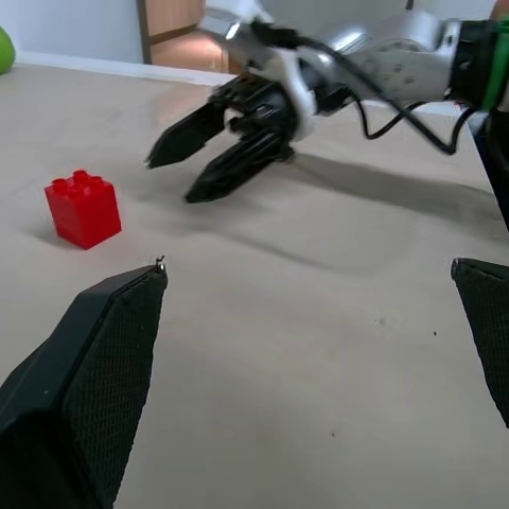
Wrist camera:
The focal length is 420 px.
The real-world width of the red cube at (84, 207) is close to 4 cm.
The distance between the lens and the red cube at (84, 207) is 27 cm.
